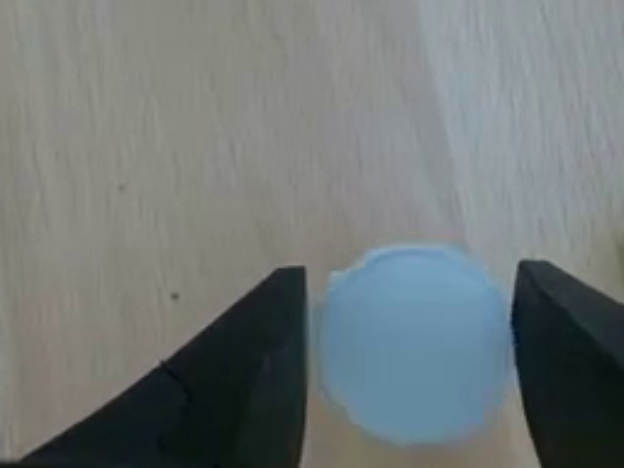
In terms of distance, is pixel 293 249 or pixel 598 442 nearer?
pixel 598 442

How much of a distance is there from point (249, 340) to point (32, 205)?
0.11m

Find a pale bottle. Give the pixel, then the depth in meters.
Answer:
(405, 342), 0.107 meters

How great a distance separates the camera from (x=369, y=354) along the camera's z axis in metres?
0.11

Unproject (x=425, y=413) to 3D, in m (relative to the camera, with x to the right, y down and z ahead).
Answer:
(0.015, 0.023, 0.107)

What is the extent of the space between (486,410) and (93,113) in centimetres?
11.2

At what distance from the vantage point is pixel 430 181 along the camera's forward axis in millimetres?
174

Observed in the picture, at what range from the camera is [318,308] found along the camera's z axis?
0.11 meters

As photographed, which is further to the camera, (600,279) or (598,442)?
(600,279)

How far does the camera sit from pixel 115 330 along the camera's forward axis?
17.3cm

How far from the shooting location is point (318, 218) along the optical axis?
17.4 cm

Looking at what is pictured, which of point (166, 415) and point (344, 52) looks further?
point (344, 52)

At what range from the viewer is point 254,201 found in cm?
17.4

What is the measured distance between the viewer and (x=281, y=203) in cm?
17.4

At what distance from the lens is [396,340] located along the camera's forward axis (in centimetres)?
10.7

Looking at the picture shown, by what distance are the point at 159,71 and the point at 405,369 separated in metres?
0.10

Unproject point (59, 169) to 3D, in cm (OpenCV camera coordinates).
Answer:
(-5.6, -1.5, 17.6)
